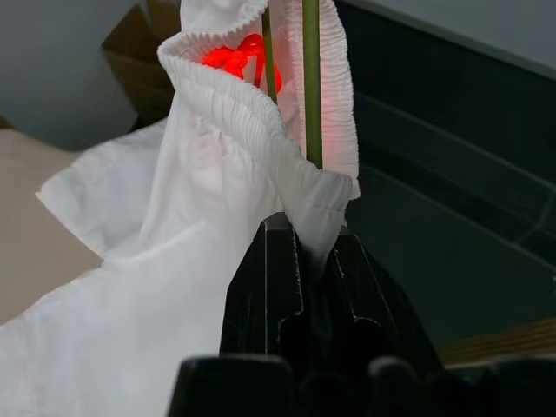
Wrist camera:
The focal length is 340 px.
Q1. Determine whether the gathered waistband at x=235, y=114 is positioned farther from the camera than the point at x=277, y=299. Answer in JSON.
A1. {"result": true}

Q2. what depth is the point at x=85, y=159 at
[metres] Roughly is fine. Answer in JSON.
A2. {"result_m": 0.39}

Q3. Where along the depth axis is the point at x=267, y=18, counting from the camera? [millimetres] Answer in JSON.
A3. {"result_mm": 129}

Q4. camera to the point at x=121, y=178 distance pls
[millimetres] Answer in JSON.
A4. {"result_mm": 367}

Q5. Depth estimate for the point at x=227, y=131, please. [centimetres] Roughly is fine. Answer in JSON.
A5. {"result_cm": 12}

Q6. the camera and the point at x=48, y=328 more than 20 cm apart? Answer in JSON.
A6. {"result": true}

